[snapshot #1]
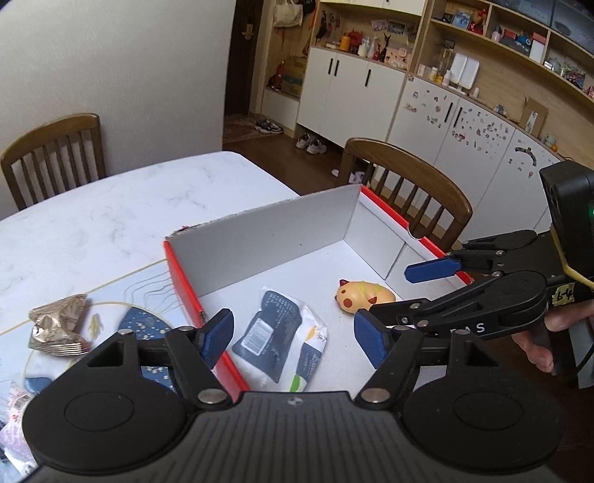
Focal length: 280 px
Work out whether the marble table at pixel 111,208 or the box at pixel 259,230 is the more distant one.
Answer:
the marble table
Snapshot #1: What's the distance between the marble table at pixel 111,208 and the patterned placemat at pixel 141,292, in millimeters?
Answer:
~216 millimetres
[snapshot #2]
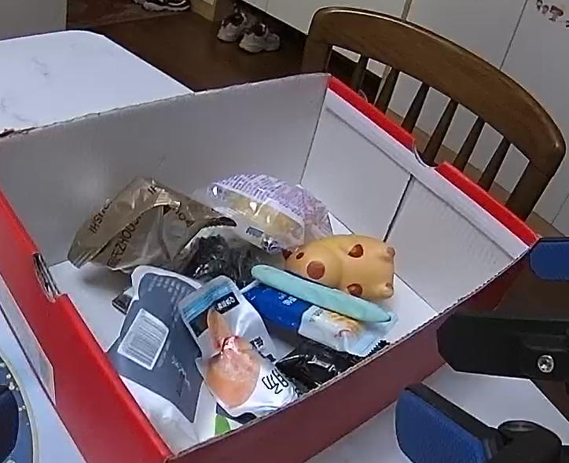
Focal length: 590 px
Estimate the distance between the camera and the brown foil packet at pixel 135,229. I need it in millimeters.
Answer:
~329 millimetres
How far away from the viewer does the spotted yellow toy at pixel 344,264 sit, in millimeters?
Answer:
~387 millimetres
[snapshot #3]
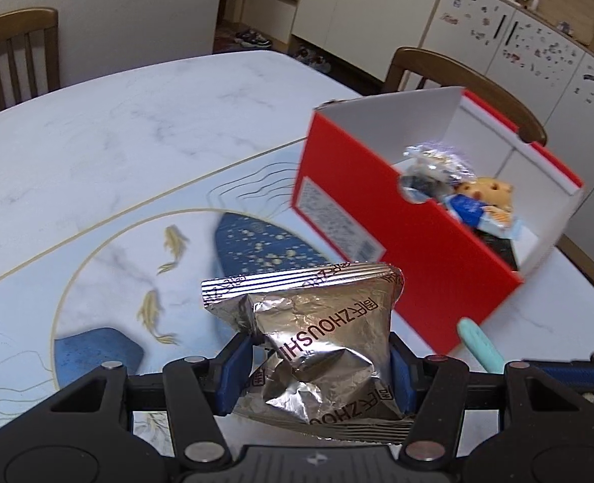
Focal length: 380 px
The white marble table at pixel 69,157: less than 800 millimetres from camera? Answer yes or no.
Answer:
yes
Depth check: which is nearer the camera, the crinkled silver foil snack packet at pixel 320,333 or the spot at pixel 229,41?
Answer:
the crinkled silver foil snack packet at pixel 320,333
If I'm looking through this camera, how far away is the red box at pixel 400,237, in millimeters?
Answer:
~278 millimetres
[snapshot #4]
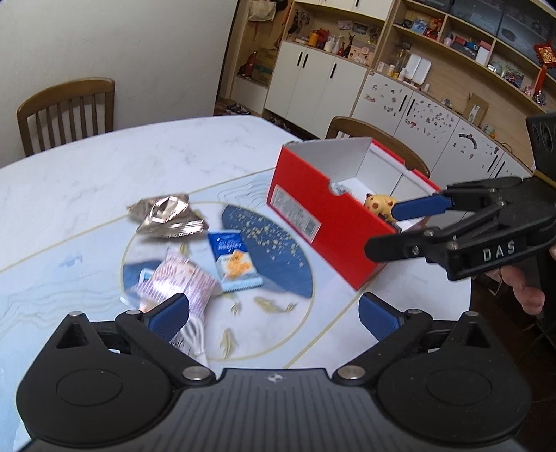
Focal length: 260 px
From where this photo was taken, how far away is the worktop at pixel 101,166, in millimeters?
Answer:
~401 millimetres
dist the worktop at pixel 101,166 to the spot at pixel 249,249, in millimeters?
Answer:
~325 millimetres
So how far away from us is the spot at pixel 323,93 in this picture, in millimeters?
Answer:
~2142 millimetres
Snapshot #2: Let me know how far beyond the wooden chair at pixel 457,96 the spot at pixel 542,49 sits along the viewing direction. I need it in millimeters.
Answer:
~831 millimetres
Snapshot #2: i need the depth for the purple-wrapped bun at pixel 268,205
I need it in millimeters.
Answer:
~386 millimetres
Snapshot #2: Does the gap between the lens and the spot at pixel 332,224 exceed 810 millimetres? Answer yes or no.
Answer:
no
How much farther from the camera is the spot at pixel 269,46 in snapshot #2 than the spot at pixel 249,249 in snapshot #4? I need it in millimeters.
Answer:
2219 millimetres
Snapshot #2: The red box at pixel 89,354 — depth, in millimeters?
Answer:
~213 millimetres
